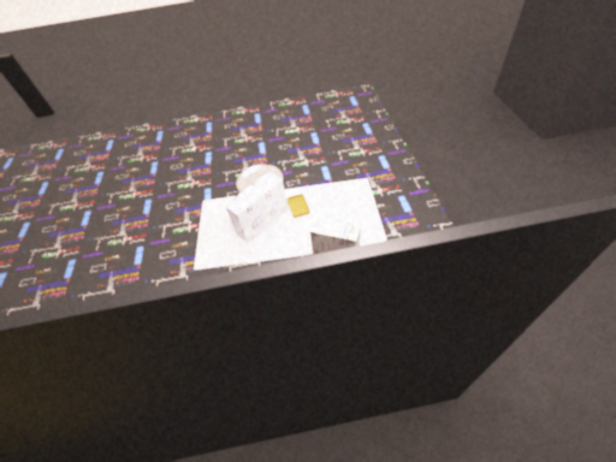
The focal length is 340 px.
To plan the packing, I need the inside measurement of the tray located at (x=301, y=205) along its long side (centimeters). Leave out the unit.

7.8

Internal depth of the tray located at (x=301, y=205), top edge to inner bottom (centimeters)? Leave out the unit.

0.8

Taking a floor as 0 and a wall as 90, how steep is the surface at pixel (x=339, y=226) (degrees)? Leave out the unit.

0

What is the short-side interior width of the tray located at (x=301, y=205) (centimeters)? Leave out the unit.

4.9

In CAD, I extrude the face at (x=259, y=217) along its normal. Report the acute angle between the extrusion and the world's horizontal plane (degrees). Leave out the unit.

0

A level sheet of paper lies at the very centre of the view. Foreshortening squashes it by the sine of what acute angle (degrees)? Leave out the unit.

51

